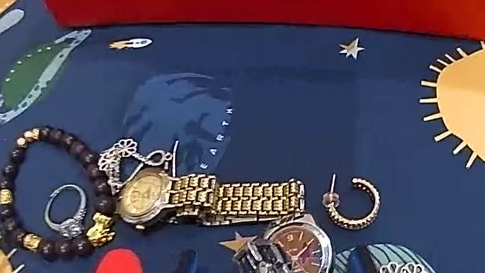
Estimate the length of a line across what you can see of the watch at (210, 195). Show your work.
True size ≈ 1.7 cm
Edges: (210, 175), (210, 225)
Size in the image = 225 - 175 = 50 px
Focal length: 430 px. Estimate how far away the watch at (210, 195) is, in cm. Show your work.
Depth = focal length × true size / size in the image = 430 × 1.7 / 50 = 14.6 cm
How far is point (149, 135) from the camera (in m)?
0.166
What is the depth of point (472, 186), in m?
0.136
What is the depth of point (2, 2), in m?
0.257
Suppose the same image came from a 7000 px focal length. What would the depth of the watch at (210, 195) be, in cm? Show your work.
Depth = focal length × true size / size in the image = 7000 × 1.7 / 50 = 238.0 cm
